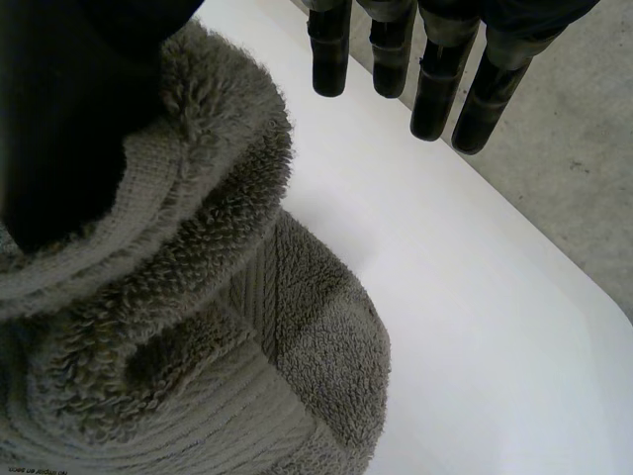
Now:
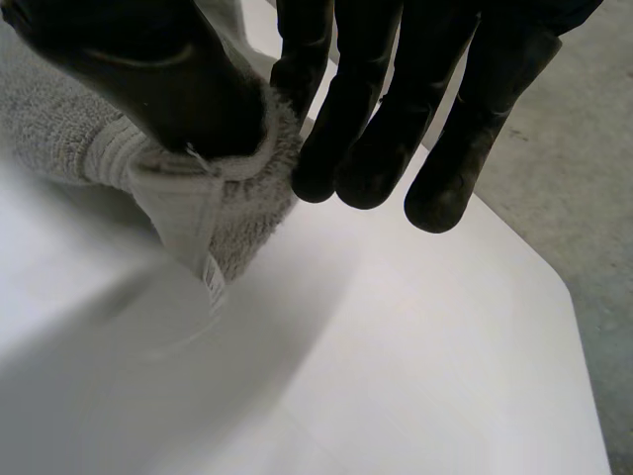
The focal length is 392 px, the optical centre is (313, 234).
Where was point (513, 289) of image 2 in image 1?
[585, 324]
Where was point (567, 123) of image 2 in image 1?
[632, 156]
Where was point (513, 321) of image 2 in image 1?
[593, 358]
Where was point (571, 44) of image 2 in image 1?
out of view
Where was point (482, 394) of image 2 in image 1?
[585, 438]
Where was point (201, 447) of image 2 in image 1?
out of view
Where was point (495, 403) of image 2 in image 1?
[598, 448]
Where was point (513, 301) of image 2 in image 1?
[588, 336]
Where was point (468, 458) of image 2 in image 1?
out of view
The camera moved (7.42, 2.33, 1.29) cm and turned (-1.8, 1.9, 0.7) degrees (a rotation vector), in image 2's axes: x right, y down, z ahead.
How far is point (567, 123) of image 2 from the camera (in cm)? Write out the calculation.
Same point in image 1: (632, 156)
Lens distortion: small
With the camera's turn undone = (632, 156) rotated by (1.8, -1.9, -0.7) degrees = (612, 142)
Parallax in x = 612 - 567 = 45 px
Pixels from centre = 612 - 313 = 299 px
Depth = (focal length × move right - pixels from centre × move ahead) / parallax = (392 × 7.42 - 299 × 1.29) / 45 = (2908.64 - 385.71) / 45 = 2522.93 / 45 = 56.1 cm
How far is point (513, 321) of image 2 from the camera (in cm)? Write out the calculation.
Same point in image 1: (593, 358)
Lens distortion: small
With the camera's turn undone = (593, 358) rotated by (1.8, -1.9, -0.7) degrees = (573, 339)
Parallax in x = 573 - 513 = 60 px
Pixels from centre = 573 - 313 = 260 px
Depth = (focal length × move right - pixels from centre × move ahead) / parallax = (392 × 7.42 - 260 × 1.29) / 60 = (2908.64 - 335.4) / 60 = 2573.24 / 60 = 42.9 cm
